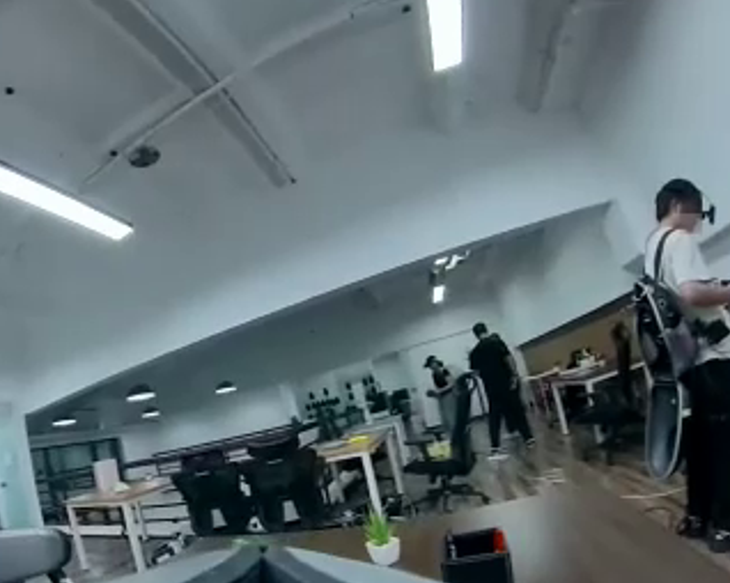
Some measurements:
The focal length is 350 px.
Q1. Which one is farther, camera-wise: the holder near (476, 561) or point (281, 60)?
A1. Point (281, 60).

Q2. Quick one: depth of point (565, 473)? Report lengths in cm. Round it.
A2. 277 centimeters.

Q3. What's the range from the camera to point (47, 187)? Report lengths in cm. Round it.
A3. 160 centimeters.

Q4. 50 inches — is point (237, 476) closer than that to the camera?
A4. No.

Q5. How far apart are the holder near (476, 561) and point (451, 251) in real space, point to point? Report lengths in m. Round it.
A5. 2.94 meters.

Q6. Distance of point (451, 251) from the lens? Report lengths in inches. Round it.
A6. 124 inches.

